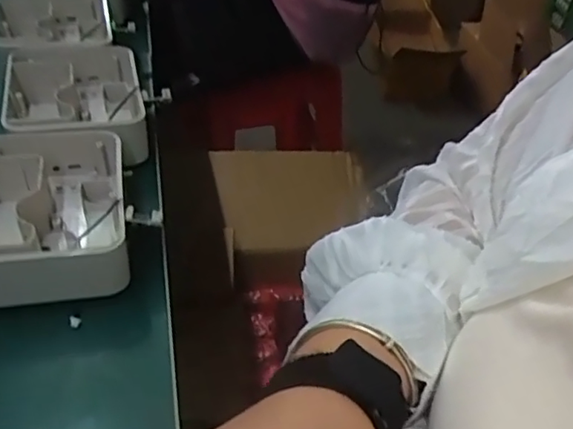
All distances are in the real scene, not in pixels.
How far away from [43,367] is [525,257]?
266 millimetres

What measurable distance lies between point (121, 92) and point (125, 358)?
0.843ft

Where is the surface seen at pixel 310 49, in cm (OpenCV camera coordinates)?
(4.5, -30.1, 109.4)

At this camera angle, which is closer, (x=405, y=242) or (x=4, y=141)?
(x=405, y=242)

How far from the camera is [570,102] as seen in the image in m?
0.258

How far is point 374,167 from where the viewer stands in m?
1.767

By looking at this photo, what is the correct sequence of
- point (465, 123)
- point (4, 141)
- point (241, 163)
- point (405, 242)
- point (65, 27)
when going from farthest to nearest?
point (465, 123) → point (241, 163) → point (65, 27) → point (4, 141) → point (405, 242)

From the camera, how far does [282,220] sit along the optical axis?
1.144m

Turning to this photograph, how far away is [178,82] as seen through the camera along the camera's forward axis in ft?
3.435

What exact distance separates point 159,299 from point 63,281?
2.29 inches

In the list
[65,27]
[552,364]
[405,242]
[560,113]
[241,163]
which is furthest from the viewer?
[241,163]

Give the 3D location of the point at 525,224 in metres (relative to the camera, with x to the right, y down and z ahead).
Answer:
(0.095, 0.004, 0.228)

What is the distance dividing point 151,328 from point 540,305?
233mm

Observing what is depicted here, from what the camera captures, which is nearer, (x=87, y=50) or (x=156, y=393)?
(x=156, y=393)

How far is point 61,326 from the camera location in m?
0.351

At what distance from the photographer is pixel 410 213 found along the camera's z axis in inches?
13.78

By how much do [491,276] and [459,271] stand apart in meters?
0.052

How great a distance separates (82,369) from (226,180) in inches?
28.23

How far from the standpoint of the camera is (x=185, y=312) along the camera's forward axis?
78.1 centimetres

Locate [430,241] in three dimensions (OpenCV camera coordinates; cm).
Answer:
(7.4, 1.4, 29.9)

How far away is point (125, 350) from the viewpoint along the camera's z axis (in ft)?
1.151

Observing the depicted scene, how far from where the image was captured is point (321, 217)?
1152 millimetres
